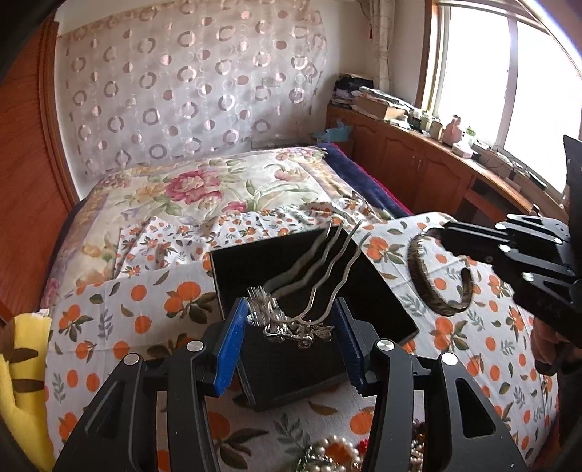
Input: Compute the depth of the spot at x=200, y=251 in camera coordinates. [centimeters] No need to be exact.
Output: 60 centimeters
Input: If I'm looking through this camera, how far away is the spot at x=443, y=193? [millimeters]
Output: 1105 millimeters
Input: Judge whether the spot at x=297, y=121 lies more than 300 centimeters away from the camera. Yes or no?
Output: no
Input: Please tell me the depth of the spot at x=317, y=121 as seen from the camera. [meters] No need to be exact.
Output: 1.90 meters
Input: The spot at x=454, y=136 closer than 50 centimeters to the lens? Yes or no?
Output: no
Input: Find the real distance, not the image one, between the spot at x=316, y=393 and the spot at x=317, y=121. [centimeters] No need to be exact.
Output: 221 centimeters
